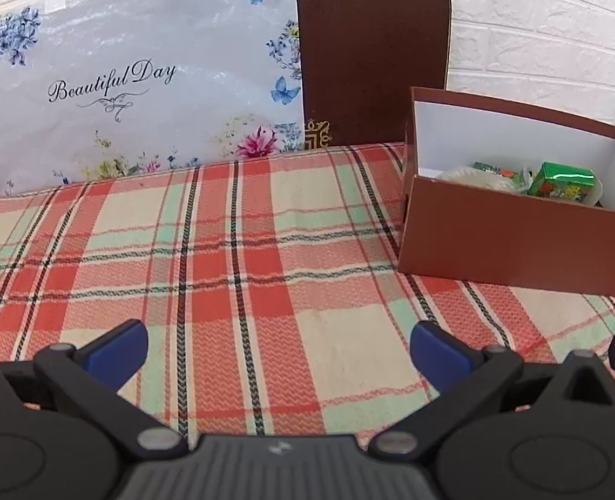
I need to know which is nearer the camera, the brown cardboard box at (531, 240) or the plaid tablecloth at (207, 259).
brown cardboard box
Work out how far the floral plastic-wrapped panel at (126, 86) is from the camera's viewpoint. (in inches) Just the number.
16
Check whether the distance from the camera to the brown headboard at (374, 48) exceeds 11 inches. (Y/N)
Y.
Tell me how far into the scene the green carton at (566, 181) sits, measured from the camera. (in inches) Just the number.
13
